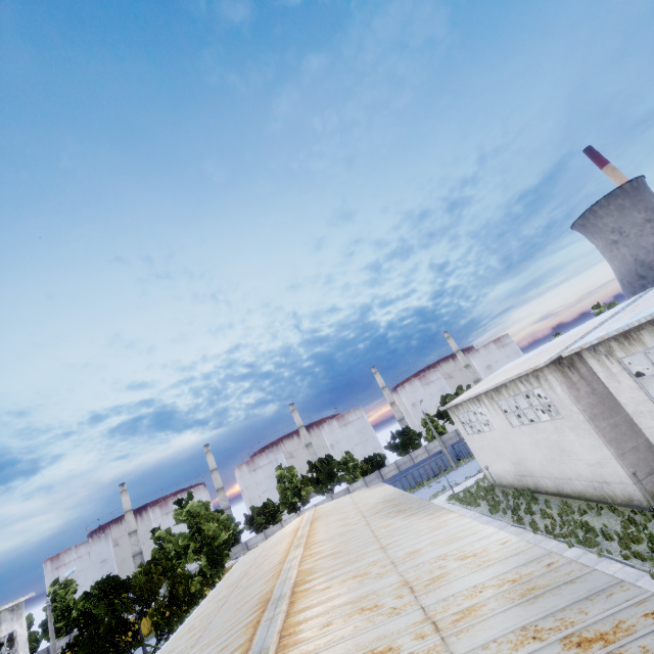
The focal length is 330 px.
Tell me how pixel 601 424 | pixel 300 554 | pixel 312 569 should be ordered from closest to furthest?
pixel 312 569, pixel 300 554, pixel 601 424

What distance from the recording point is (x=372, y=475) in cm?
5347

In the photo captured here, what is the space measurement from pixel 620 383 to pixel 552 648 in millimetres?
14133

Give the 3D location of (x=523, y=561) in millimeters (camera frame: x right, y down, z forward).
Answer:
(4185, 4989, 6957)

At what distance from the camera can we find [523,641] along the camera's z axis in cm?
476

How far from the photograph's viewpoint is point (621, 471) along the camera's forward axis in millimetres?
16266

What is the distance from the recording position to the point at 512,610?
217 inches

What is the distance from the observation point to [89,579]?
74.0 m

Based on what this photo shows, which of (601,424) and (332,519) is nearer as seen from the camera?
(601,424)

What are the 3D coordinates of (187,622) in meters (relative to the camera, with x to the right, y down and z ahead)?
(-6.62, 14.03, 15.51)

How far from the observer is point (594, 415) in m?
17.1

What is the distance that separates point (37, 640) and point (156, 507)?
29427 mm

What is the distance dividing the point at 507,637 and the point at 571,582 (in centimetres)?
170

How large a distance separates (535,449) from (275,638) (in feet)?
69.2

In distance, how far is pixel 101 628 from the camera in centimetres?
1900

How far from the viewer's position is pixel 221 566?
28.2 metres

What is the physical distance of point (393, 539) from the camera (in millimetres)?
11656

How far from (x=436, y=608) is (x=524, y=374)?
1708cm

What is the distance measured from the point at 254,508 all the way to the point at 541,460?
159ft

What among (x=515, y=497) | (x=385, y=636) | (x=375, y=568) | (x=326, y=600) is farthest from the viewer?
(x=515, y=497)

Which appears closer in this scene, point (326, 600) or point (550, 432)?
point (326, 600)

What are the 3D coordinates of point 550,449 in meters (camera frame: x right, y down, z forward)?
(14.10, 7.71, 20.66)

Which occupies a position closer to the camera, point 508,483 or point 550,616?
point 550,616
